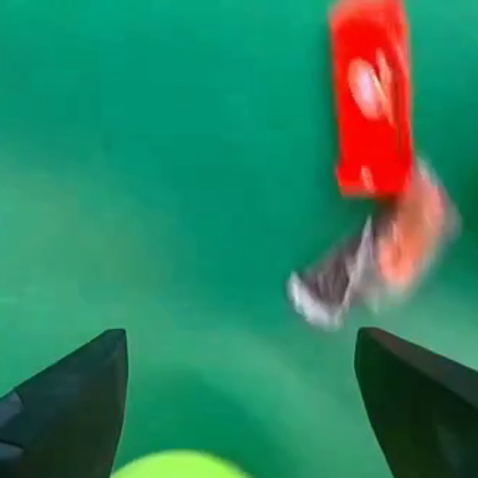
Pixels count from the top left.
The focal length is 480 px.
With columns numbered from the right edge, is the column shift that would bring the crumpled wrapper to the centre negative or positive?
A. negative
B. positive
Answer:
B.
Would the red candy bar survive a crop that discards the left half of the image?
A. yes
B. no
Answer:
A.
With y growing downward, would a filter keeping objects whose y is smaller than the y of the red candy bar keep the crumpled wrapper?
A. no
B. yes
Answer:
A.
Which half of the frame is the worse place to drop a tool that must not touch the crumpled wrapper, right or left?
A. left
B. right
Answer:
B.
